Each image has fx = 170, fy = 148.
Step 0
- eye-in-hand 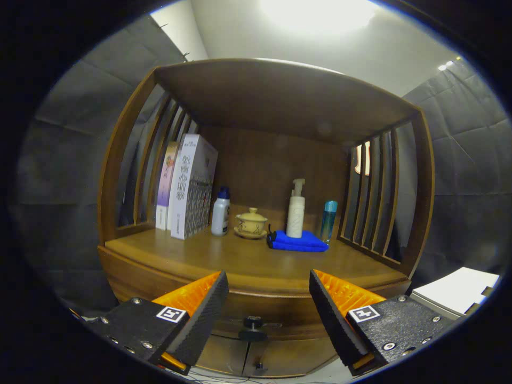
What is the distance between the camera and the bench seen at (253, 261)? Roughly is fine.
About 28 centimeters
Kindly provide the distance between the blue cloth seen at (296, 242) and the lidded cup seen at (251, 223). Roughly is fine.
About 12 centimeters
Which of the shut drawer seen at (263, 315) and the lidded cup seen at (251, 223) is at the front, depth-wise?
The shut drawer
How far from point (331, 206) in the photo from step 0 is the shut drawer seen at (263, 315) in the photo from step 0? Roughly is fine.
About 34 centimeters
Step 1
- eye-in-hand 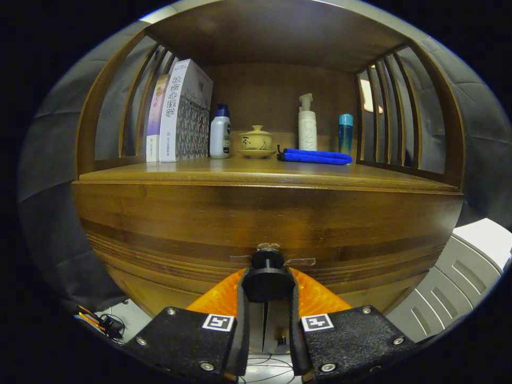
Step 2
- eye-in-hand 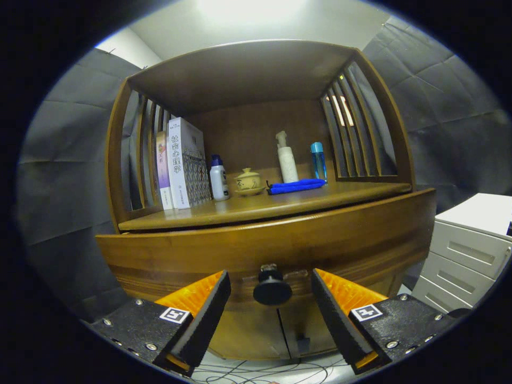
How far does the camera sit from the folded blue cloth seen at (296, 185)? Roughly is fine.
About 40 centimeters
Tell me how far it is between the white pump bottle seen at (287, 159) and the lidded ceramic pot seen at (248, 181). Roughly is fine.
About 13 centimeters
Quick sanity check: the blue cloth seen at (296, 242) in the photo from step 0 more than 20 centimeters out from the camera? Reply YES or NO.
YES
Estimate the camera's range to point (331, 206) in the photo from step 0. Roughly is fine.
About 42 centimeters
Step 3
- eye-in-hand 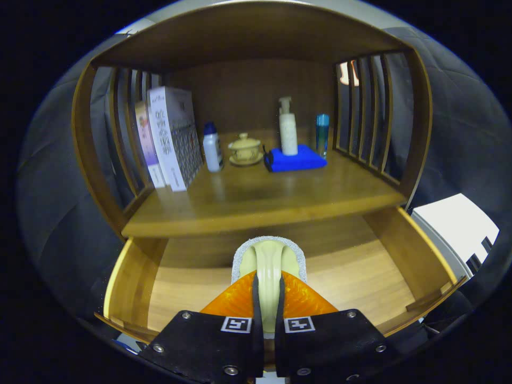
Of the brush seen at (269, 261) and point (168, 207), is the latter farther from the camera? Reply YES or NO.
YES
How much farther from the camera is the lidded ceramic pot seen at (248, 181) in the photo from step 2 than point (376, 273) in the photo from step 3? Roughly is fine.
21 centimeters
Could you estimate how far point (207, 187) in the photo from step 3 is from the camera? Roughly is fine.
About 35 centimeters
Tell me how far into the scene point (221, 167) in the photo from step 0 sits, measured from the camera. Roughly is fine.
About 52 centimeters
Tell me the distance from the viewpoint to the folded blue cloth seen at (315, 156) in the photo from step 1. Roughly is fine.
About 30 centimeters
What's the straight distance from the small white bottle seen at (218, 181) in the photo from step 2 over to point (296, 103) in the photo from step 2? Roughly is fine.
About 41 centimeters
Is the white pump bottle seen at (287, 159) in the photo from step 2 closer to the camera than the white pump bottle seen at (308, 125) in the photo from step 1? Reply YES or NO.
NO
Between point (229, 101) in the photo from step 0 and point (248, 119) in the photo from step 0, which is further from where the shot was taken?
Point (248, 119) in the photo from step 0
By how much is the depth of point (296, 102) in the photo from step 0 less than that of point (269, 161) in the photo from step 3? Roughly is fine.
9 centimeters
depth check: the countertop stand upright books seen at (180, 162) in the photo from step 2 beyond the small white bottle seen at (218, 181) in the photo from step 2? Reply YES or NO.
NO
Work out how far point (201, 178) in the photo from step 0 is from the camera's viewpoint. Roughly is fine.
About 39 centimeters
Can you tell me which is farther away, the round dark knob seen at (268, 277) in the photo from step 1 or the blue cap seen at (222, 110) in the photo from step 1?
The blue cap
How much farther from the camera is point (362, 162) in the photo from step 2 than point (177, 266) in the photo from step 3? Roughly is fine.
6 centimeters
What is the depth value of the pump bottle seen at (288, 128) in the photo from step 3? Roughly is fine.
About 40 centimeters
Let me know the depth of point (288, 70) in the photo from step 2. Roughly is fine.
About 33 centimeters
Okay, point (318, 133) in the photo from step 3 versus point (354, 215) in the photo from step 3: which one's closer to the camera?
Point (354, 215) in the photo from step 3
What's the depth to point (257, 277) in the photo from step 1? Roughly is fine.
About 11 centimeters
